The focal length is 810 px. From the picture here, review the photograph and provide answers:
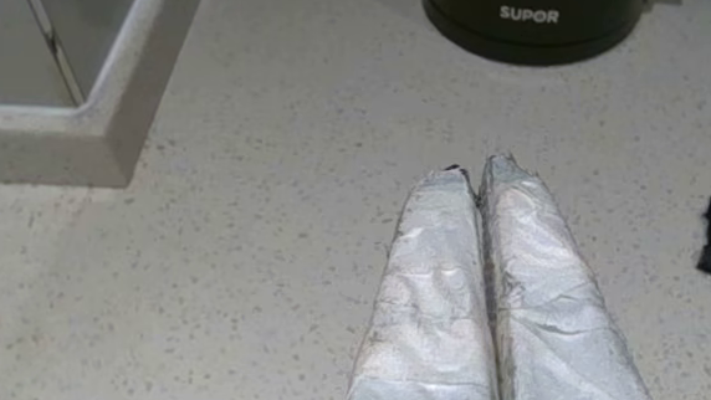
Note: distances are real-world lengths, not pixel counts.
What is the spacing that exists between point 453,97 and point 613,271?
15.0 cm

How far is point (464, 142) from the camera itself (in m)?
0.461

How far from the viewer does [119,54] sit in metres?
0.464

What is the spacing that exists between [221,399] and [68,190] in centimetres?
16.3

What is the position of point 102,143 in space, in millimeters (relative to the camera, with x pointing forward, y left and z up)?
(429, 129, 29)

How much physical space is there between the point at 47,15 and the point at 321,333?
19.7 cm

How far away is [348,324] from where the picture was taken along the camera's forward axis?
1.270ft

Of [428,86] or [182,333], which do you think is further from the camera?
[428,86]

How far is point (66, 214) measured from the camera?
1.458ft

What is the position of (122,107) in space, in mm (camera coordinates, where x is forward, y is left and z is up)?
(445, 123, 49)

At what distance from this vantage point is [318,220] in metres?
0.431

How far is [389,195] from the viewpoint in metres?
0.438

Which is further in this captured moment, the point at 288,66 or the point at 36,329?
the point at 288,66

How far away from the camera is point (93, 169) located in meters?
0.444

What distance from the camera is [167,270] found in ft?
1.365

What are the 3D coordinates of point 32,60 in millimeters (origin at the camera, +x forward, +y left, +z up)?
(406, 156, 68)

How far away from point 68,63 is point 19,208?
0.298 feet

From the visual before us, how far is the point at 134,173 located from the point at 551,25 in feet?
0.832

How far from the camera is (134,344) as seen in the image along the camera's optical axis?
1.274ft

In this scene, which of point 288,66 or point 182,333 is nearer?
point 182,333

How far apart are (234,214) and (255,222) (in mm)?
14
